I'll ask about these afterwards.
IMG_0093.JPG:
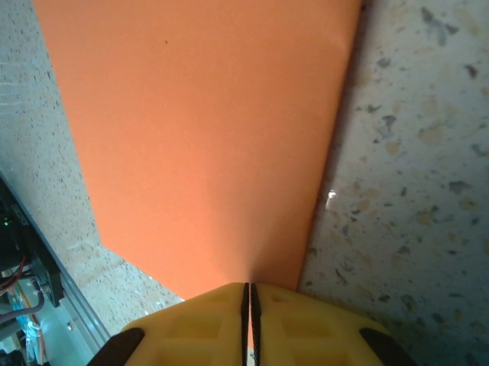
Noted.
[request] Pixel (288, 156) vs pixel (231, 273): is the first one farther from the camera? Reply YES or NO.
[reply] NO
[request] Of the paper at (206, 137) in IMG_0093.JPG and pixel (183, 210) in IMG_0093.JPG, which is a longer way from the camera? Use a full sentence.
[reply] Of the paper at (206, 137) in IMG_0093.JPG and pixel (183, 210) in IMG_0093.JPG, the one sitting further away is pixel (183, 210) in IMG_0093.JPG.
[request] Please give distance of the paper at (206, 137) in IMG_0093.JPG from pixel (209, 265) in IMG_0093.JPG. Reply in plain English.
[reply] Straight-line distance, the paper at (206, 137) in IMG_0093.JPG to pixel (209, 265) in IMG_0093.JPG: 4.7 cm.
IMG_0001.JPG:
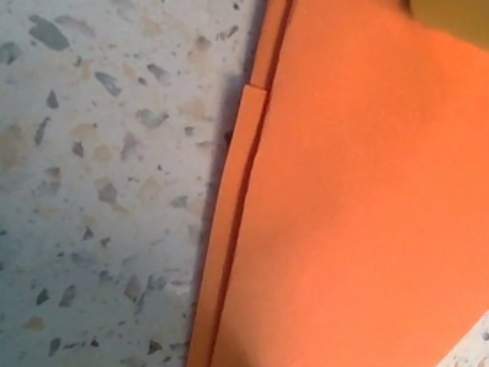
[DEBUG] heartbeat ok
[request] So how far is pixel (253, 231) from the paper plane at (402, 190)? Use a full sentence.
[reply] The paper plane at (402, 190) lies at a distance from pixel (253, 231) of about 3.3 cm.
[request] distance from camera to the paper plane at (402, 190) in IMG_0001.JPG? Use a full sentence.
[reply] The camera is separated from the paper plane at (402, 190) in IMG_0001.JPG by 10.5 cm.
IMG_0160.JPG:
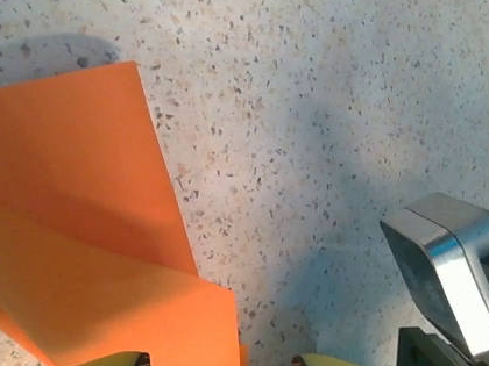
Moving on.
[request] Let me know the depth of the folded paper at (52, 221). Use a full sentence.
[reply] The distance between the lens and the folded paper at (52, 221) is 11.6 cm.
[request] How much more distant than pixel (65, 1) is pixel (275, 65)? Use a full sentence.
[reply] The depth of pixel (275, 65) exceeds that of pixel (65, 1) by 5.9 cm.
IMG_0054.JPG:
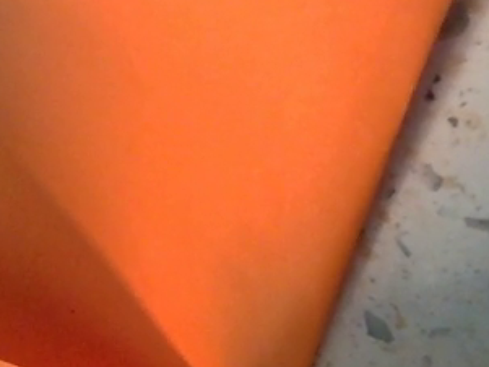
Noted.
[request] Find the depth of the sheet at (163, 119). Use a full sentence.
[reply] The z-distance from the camera to the sheet at (163, 119) is 9.2 cm.
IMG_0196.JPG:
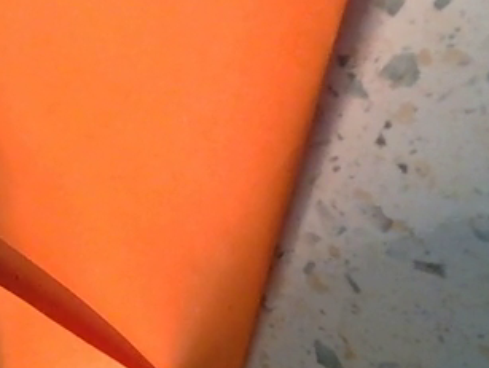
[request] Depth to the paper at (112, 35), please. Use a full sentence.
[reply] In camera coordinates, the paper at (112, 35) has a depth of 8.2 cm.
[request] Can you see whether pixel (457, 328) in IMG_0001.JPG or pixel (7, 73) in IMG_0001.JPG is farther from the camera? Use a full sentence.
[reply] Of pixel (457, 328) in IMG_0001.JPG and pixel (7, 73) in IMG_0001.JPG, the one sitting further away is pixel (457, 328) in IMG_0001.JPG.
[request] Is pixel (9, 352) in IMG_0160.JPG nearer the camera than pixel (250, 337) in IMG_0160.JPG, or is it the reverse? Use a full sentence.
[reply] Of pixel (250, 337) in IMG_0160.JPG and pixel (9, 352) in IMG_0160.JPG, the one nearer the lens is pixel (9, 352) in IMG_0160.JPG.
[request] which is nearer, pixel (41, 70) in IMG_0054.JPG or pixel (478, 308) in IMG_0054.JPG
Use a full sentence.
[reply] Between pixel (41, 70) in IMG_0054.JPG and pixel (478, 308) in IMG_0054.JPG, the one that comes first in depth is pixel (478, 308) in IMG_0054.JPG.
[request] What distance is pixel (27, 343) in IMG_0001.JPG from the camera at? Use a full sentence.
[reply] Pixel (27, 343) in IMG_0001.JPG lies at roughly 7.5 cm from the camera.
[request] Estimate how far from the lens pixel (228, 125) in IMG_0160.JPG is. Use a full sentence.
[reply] Pixel (228, 125) in IMG_0160.JPG appears at a camera distance of 16.3 cm.
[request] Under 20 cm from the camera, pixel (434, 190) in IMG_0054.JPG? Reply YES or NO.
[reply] YES
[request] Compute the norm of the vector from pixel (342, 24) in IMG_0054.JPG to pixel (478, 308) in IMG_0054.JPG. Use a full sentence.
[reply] Pixel (478, 308) in IMG_0054.JPG lies at a distance from pixel (342, 24) in IMG_0054.JPG of about 3.5 cm.
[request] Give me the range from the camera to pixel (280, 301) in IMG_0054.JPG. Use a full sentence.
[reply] The image puts pixel (280, 301) in IMG_0054.JPG at a depth of 8.4 cm.
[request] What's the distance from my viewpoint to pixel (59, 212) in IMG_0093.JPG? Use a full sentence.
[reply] Looking through the camera, pixel (59, 212) in IMG_0093.JPG is about 24.4 cm away.
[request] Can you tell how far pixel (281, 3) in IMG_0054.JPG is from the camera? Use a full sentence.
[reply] Along the camera's viewing axis, pixel (281, 3) in IMG_0054.JPG is 8.0 cm out.
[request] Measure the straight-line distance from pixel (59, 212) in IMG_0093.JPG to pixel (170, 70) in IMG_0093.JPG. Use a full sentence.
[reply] Pixel (59, 212) in IMG_0093.JPG and pixel (170, 70) in IMG_0093.JPG are 21.0 cm apart.
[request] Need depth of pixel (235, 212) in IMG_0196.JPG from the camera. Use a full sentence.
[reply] The range from the camera to pixel (235, 212) in IMG_0196.JPG is 7.9 cm.
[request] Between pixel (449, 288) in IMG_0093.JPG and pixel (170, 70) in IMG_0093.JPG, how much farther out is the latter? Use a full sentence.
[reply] The depth gap between pixel (449, 288) in IMG_0093.JPG and the farther pixel (170, 70) in IMG_0093.JPG is 3.2 cm.
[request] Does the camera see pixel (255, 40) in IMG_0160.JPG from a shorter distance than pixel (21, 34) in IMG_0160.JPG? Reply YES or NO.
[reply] NO
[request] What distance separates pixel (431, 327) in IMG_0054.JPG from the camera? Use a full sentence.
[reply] The estimated depth of pixel (431, 327) in IMG_0054.JPG from the camera is 7.3 cm.
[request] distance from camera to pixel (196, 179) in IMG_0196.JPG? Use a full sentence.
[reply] The distance between the camera and pixel (196, 179) in IMG_0196.JPG comes out to 8.1 cm.
